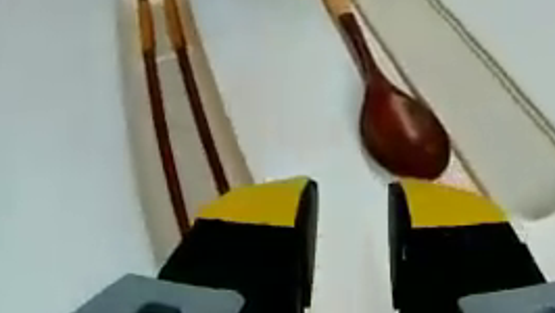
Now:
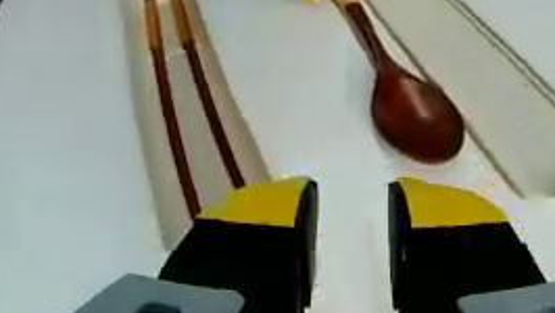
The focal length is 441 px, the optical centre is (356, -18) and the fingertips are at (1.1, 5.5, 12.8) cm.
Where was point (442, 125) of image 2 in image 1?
[429, 144]
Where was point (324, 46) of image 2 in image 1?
[316, 58]
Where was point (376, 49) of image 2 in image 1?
[367, 60]
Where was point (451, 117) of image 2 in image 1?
[438, 137]
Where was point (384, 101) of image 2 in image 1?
[373, 117]
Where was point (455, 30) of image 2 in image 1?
[447, 47]
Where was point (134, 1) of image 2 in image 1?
[128, 2]
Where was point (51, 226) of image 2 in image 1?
[39, 225]
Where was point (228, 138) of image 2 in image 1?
[217, 147]
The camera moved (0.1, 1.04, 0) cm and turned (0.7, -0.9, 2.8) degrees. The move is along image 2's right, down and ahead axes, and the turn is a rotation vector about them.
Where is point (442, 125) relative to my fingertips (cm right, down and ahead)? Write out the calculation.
Same point in image 1: (429, 144)
Lens distortion: too large to triangulate
Depth: about 18.7 cm
Right of the camera: about 3.9 cm
Down from the camera: about 6.4 cm
Offset = (right, down, depth) - fingertips = (3.9, 6.4, 18.7) - (1.1, 5.5, 12.8) = (2.8, 0.9, 5.9) cm
Would the fingertips close on that exact spot? no
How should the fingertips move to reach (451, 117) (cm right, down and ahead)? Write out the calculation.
Same point in image 1: (438, 137)
Lens distortion: too large to triangulate
Depth: about 19.1 cm
Right of the camera: about 4.4 cm
Down from the camera: about 6.2 cm
Offset = (right, down, depth) - fingertips = (4.4, 6.2, 19.1) - (1.1, 5.5, 12.8) = (3.3, 0.7, 6.3) cm
Would the fingertips close on that exact spot? no
